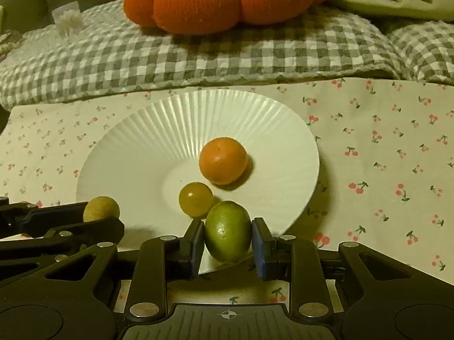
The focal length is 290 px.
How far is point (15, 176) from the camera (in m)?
0.32
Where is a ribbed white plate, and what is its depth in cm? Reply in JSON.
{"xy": [137, 152], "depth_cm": 28.1}
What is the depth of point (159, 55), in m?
0.40
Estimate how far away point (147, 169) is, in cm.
27.5
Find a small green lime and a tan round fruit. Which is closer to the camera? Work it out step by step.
Small green lime: pixel (228, 231), depth ≈ 12.8 cm
Tan round fruit: pixel (101, 209), depth ≈ 16.7 cm
Comparison: 12.8 < 16.7
Answer: small green lime
